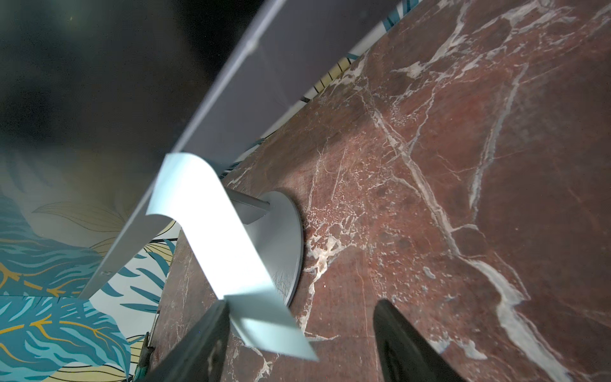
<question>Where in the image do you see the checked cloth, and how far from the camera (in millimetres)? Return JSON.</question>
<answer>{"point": null, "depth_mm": null}</answer>
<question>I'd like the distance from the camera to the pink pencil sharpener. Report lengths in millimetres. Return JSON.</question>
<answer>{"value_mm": null}</answer>
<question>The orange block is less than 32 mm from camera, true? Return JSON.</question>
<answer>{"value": null}</answer>
